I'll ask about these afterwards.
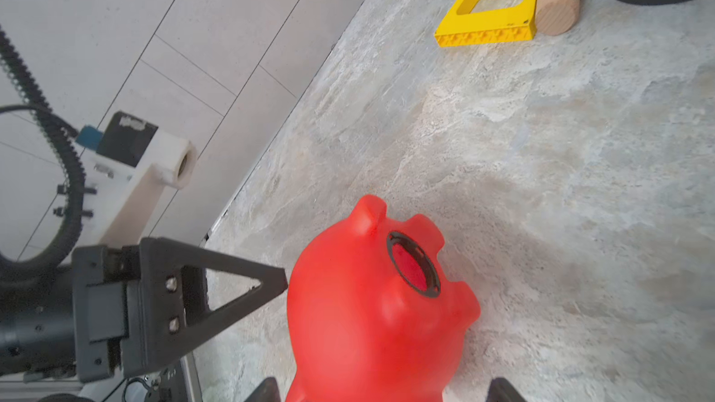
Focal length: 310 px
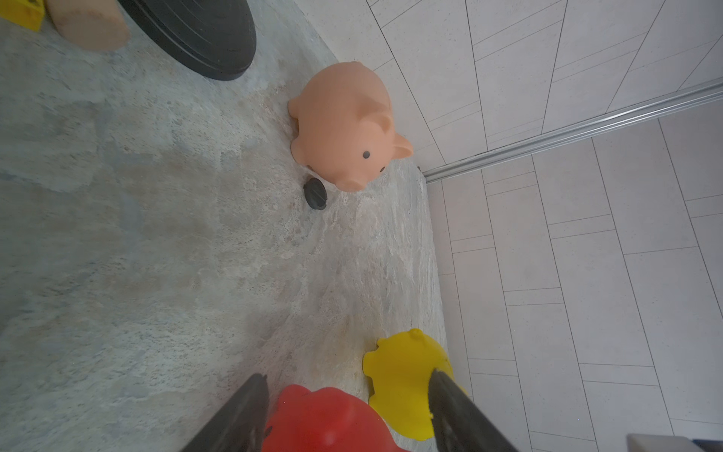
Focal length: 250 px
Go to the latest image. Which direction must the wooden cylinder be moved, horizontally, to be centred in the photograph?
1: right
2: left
1
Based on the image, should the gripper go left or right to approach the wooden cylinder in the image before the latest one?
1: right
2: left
1
